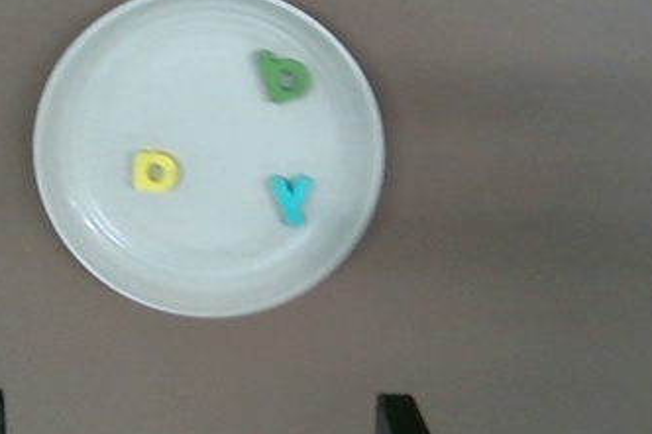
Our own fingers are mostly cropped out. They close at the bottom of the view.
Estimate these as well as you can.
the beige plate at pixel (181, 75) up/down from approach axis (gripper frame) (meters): 0.067 up
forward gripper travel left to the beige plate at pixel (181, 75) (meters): 0.289
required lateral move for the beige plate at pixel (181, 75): left
